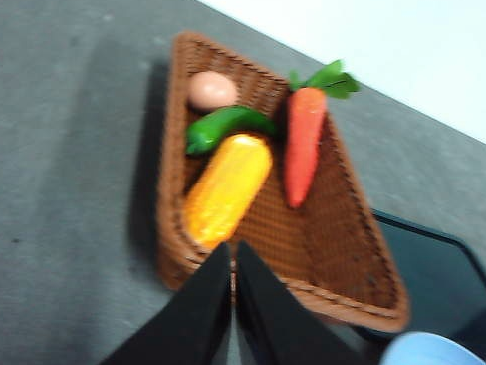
From the camera's perspective, should a hand pushing the carrot @ (303, 146) sideways away from the gripper start on its right or left side? Return JSON.
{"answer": "left"}

After the wrist spins the camera half a turn around its viewing axis, where would the carrot @ (303, 146) be relative to the corn @ (226, 189): right or left? Return JSON.
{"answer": "left"}

